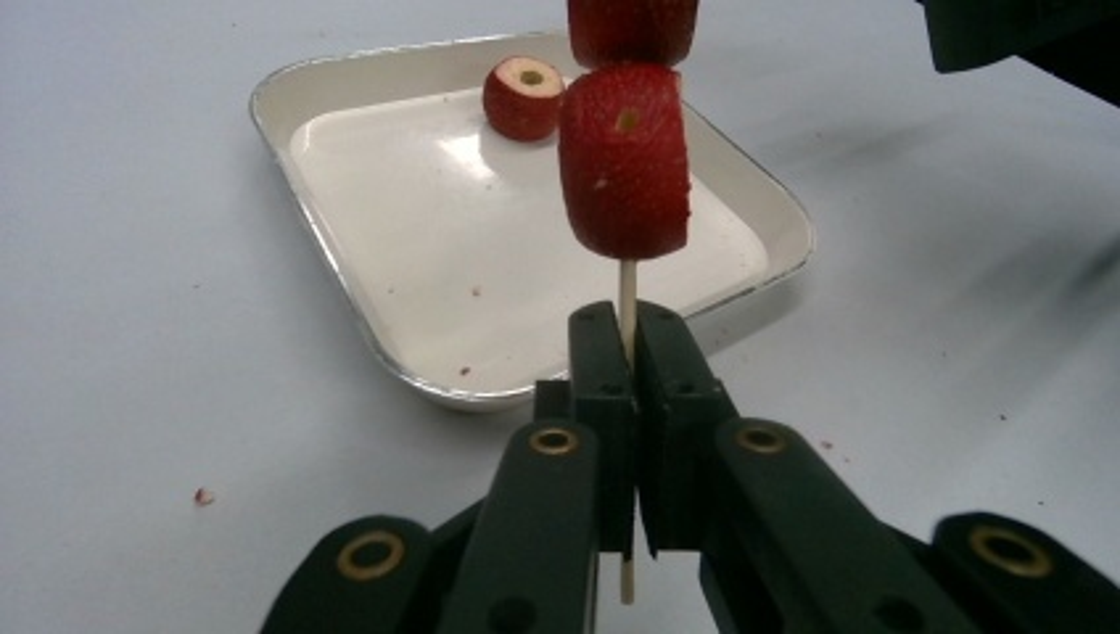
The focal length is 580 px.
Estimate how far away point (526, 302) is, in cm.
16.9
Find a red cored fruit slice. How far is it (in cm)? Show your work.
Pixel: (624, 157)
Endpoints: (614, 68), (632, 257)
Size in the image = sqrt((632 - 614)^2 + (257 - 68)^2) = 190 px
True size: about 2.4 cm
Depth = focal length * true size / size in the image = 580 * 2.4 / 190 = 7.3 cm
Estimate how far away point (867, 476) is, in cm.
15.6
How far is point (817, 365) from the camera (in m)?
0.178
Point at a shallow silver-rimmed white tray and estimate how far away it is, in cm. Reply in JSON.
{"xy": [429, 199], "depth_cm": 18.8}
